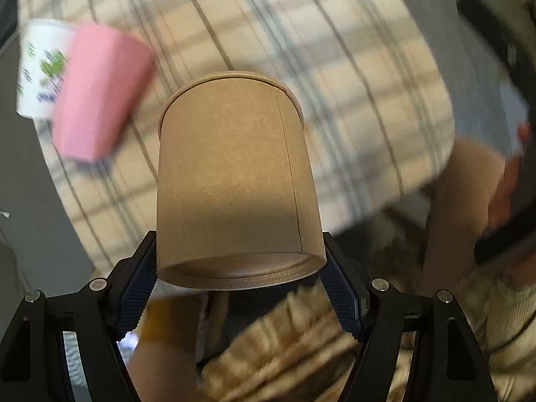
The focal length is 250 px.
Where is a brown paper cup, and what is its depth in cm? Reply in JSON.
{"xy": [236, 174], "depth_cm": 8.8}
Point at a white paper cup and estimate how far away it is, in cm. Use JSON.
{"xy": [41, 65], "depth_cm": 13.3}
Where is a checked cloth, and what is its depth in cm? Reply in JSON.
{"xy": [288, 29], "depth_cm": 16.7}
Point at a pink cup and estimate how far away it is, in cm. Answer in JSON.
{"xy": [99, 93], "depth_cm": 13.7}
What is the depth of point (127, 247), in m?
0.203
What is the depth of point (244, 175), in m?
0.088
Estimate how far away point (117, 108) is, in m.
0.155
